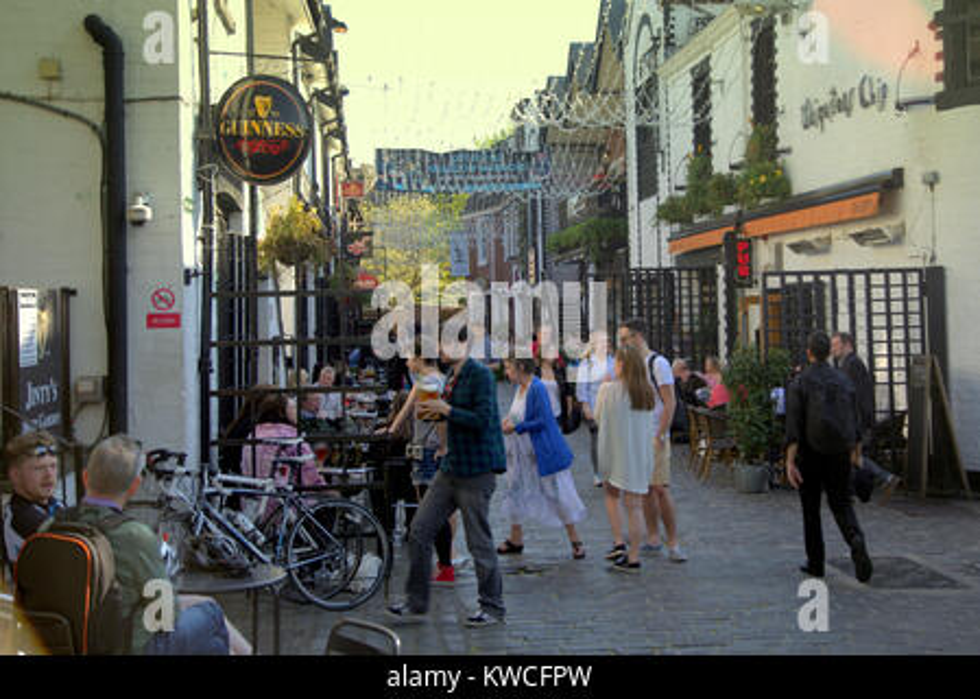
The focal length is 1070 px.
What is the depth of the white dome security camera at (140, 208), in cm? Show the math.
Edge pixels: (140, 194), (140, 226)
Physical size ≈ 25.5 cm
Size in pixels = 226 - 194 = 32 px
Depth = focal length × physical size / size in pixels = 1070 × 25.5 / 32 = 852.7 cm
